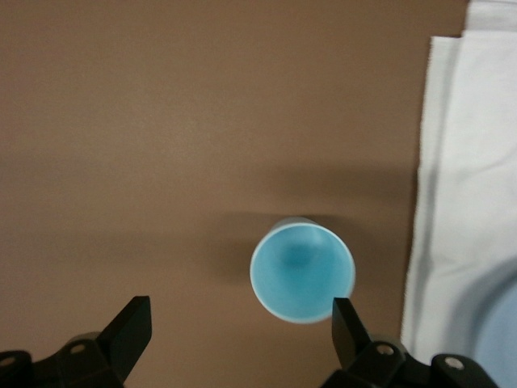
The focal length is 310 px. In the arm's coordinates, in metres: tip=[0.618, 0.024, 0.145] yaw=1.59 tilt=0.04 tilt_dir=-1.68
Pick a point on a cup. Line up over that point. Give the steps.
Cup: pixel (302, 272)
Going straight down, the gripper lands at: (252, 268)
Error right in the picture ≈ 0.045 m
Error up in the picture ≈ -0.024 m
Picture right, in the arm's axes = (cos(yaw), sin(yaw)) = (cos(1.59), sin(1.59)) = (-0.019, 1.000)
Picture up, in the arm's axes = (-sin(yaw), cos(yaw)) = (-1.000, -0.019)
Move = error right × picture right + error up × picture up = 0.045 × (-0.019, 1.000) + (-0.024) × (-1.000, -0.019) = (0.023, 0.045) m
Goal = tip + move = (0.618, 0.024) + (0.023, 0.045) = (0.641, 0.069) m
Distance to move = √(0.023² + 0.045²) = 0.051 m
Lined up before moving (within 0.02 m)? 0.051 ≥ 0.02, so no
